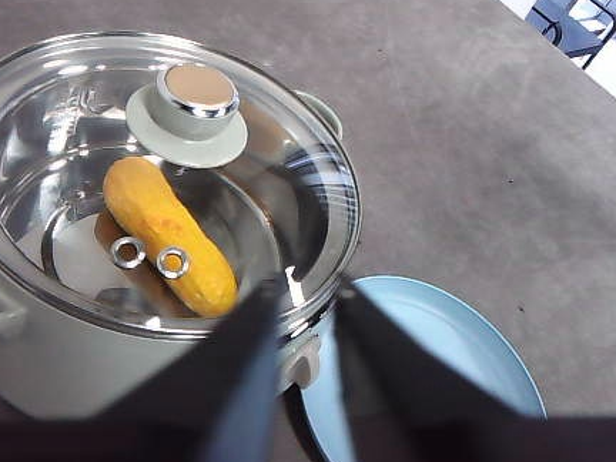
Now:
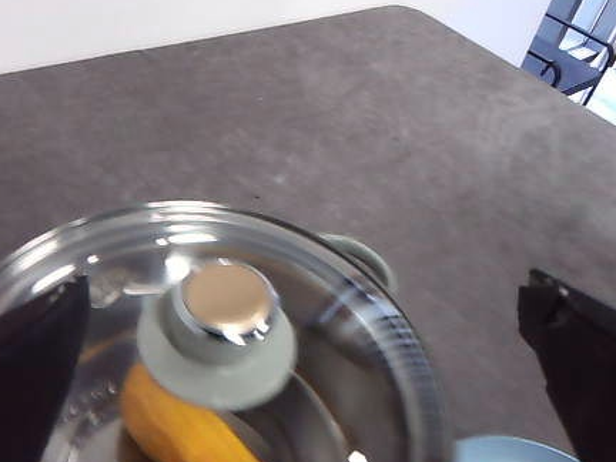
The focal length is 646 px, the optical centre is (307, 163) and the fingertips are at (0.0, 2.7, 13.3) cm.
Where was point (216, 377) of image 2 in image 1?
[181, 144]
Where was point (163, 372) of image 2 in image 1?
[143, 135]
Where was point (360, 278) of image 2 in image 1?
[311, 121]
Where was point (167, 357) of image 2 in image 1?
[147, 126]
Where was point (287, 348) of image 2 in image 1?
[240, 139]
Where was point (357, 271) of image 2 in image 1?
[311, 116]
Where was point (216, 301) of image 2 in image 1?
[191, 89]
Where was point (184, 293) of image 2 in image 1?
[166, 76]
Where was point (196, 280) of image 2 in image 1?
[177, 69]
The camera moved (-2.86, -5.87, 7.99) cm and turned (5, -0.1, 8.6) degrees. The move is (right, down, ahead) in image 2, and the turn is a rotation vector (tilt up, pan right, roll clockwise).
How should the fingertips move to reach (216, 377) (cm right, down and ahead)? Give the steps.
In image 1: (181, 144)
Lens distortion: small
Without the rotation = (181, 144) rotated by (-5, 0.1, -8.6) degrees = (185, 219)
Parallax in y = 219 - 377 = -158 px
Pixels from centre = 219 - 163 = 56 px
Depth = (focal length · move down - pixels from centre · move ahead) / parallax = (646 · (-5.87) - 56 · 7.99) / (-158) = (-3792.02 - 447.44) / (-158) = -4239.46 / (-158) = 26.8 cm
Right of the camera = (x - centre x) · depth / focal length = (216 - 307) · 26.8 / 646 = -3.8 cm
Down from the camera = (y - centre y) · depth / focal length = (377 - 163) · 26.8 / 646 = 8.9 cm
Offset = (right, down, depth) - fingertips = (-3.8, 8.9, 26.8) - (0.0, 2.7, 13.3) = (-3.8, 6.2, 13.5) cm
Between the fingers? no
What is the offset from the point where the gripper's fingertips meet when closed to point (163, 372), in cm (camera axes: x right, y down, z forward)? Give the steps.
In image 1: (143, 135)
Lens distortion: small
Without the rotation = (143, 135) rotated by (-5, 0.1, -8.6) degrees = (146, 216)
Parallax in y = 216 - 372 = -156 px
Pixels from centre = 216 - 163 = 53 px
Depth = (focal length · move down - pixels from centre · move ahead) / parallax = (646 · (-5.87) - 53 · 7.99) / (-156) = (-3792.02 - 423.47) / (-156) = -4215.49 / (-156) = 27.0 cm
Right of the camera = (x - centre x) · depth / focal length = (163 - 307) · 27.0 / 646 = -6.0 cm
Down from the camera = (y - centre y) · depth / focal length = (372 - 163) · 27.0 / 646 = 8.7 cm
Offset = (right, down, depth) - fingertips = (-6.0, 8.7, 27.0) - (0.0, 2.7, 13.3) = (-6.0, 6.0, 13.7) cm
Between the fingers? no
